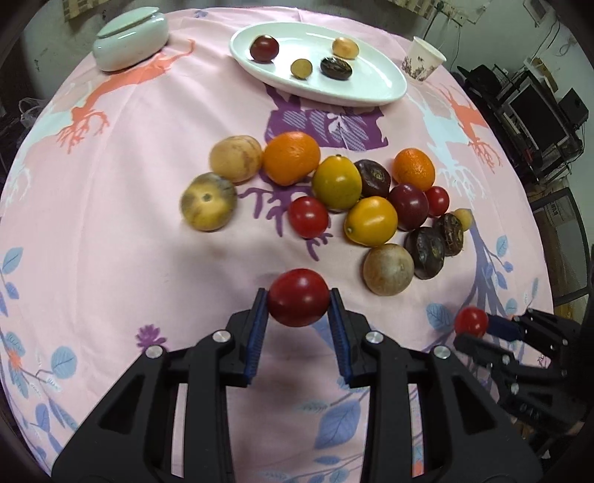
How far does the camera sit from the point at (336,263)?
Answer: It's 17.2cm away.
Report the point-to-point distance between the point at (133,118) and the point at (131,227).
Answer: My estimate is 13.3cm.
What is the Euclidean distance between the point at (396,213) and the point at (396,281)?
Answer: Just about 5.2cm.
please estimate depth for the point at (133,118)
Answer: About 17.4cm from the camera.
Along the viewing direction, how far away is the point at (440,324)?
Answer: Approximately 17.2cm.
